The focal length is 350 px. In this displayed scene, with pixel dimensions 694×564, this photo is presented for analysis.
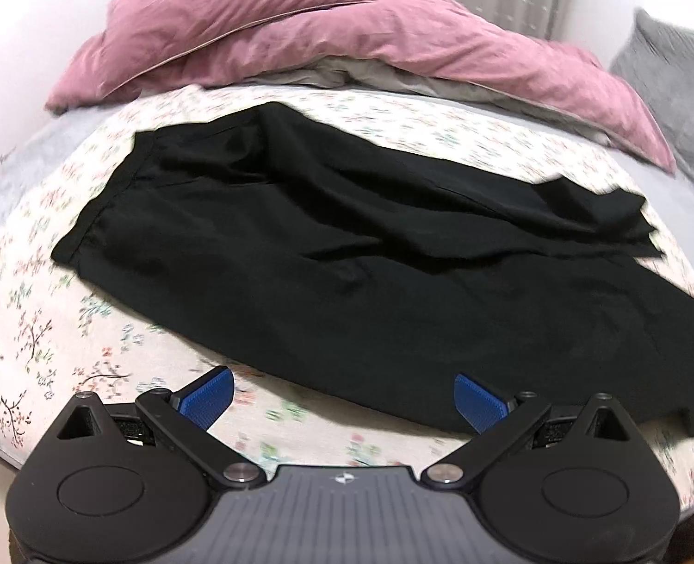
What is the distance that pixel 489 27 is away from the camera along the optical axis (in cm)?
50.1

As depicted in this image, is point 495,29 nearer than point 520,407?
No

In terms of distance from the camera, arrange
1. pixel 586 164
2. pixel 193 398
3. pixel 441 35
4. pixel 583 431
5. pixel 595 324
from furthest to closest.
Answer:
pixel 441 35 → pixel 586 164 → pixel 595 324 → pixel 193 398 → pixel 583 431

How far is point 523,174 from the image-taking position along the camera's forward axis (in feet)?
1.071

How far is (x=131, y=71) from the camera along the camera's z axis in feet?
1.345

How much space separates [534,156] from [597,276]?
20.2cm

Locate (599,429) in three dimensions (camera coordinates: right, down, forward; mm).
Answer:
(74, 42, 73)

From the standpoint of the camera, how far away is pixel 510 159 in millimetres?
343

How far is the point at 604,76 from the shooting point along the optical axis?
522 mm

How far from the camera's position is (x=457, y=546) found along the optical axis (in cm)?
3.9

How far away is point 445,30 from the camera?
0.470 metres

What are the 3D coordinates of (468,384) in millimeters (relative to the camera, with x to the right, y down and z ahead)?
(44, 37, 116)

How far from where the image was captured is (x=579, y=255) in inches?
9.56

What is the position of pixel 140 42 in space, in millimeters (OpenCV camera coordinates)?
(-368, -432, 414)

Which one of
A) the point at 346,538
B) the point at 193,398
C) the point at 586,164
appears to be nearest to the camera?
the point at 346,538

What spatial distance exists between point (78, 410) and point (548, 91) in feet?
2.512

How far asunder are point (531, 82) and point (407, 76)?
0.849 feet

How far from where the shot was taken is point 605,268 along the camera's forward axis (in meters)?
0.237

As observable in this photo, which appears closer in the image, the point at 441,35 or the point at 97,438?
the point at 97,438

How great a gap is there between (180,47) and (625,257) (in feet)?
2.254

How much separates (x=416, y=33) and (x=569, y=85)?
348mm

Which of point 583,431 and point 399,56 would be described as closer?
point 583,431

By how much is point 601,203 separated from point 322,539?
0.402m
